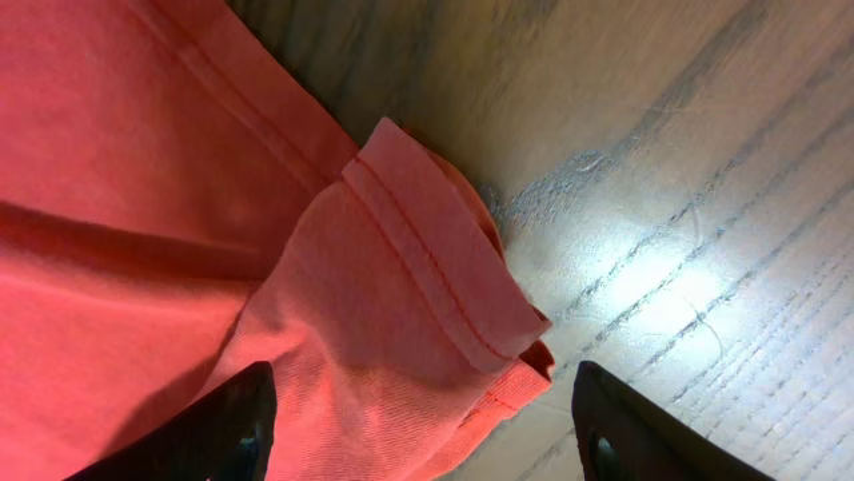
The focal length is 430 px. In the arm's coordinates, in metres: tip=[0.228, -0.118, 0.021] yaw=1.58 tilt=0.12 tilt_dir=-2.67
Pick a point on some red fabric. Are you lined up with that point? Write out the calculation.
Red fabric: at (208, 253)
Spot straight below the gripper: (422, 397)
Offset right in the image ≈ -0.065 m
Offset up in the image ≈ 0.020 m
Image right, in the arm's axes = (cos(yaw), sin(yaw)) = (cos(1.58), sin(1.58)) = (-0.009, 1.000)
Image up, in the arm's axes = (-sin(yaw), cos(yaw)) = (-1.000, -0.009)
Move = offset right × image right + offset up × image up = -0.065 × (-0.009, 1.000) + 0.020 × (-1.000, -0.009) = (-0.019, -0.065) m
New position = tip + move = (0.228, -0.118) + (-0.019, -0.065) = (0.209, -0.183) m
Distance to move = √((-0.019)² + (-0.065)²) = 0.068 m
Lined up (within 0.02 m)? 0.068 ≥ 0.02, so no
